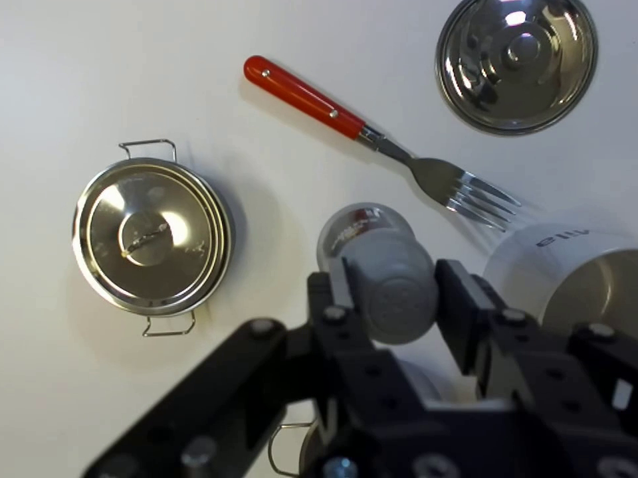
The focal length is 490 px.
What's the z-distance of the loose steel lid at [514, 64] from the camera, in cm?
30.0 centimeters
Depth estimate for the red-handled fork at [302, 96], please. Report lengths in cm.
31.0 centimeters
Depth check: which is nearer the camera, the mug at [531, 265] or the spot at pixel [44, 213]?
The mug at [531, 265]
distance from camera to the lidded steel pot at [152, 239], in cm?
30.7 centimeters
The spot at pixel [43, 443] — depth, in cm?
37.4 centimeters
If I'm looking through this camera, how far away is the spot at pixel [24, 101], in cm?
33.8 centimeters
